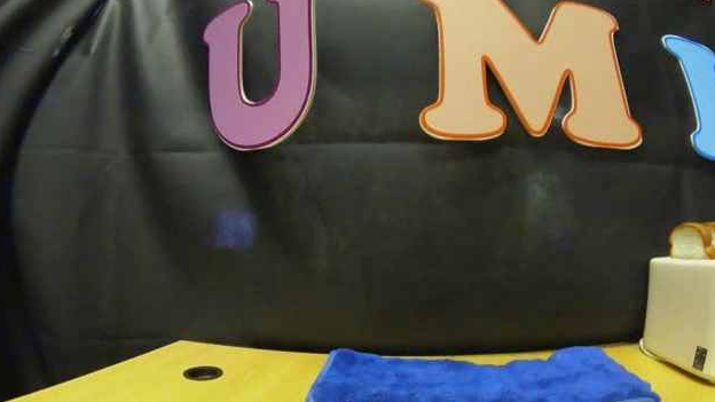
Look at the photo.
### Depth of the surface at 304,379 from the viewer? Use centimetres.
40.3 centimetres, roughly.

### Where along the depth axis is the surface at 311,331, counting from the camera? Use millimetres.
Roughly 518 millimetres from the viewpoint.

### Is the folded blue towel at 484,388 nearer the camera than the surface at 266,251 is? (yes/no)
Yes

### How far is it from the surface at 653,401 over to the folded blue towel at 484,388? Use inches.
Around 6.4 inches.

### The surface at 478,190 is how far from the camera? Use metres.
About 0.459 metres from the camera.

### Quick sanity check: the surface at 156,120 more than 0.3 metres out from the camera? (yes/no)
Yes

